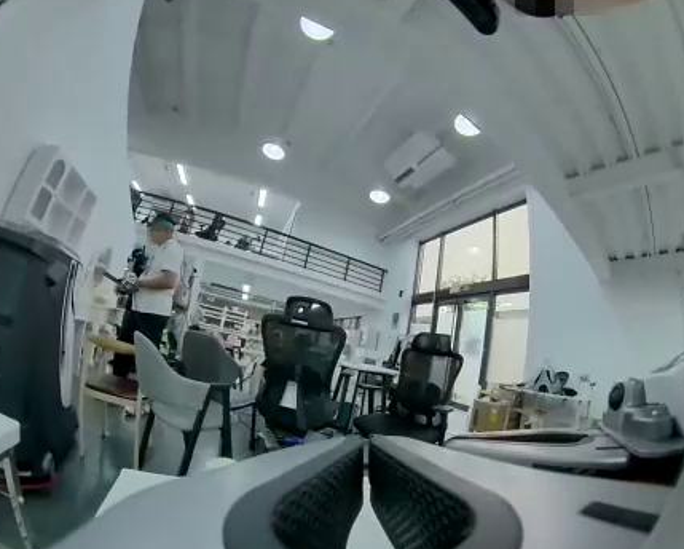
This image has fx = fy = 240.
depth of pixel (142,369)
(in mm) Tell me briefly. The camera sees pixel (142,369) at a depth of 808 mm.
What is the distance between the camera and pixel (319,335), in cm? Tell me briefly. Along the camera's viewing axis, pixel (319,335) is 132.0 cm out.
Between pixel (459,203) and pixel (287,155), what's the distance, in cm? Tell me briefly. The distance of pixel (459,203) from pixel (287,155) is about 429.7 cm.
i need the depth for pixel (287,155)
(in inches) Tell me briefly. In this image, the depth of pixel (287,155) is roughly 233.8 in.
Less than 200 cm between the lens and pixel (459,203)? no
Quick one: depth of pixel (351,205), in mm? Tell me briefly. From the lens, pixel (351,205) is about 6929 mm away.
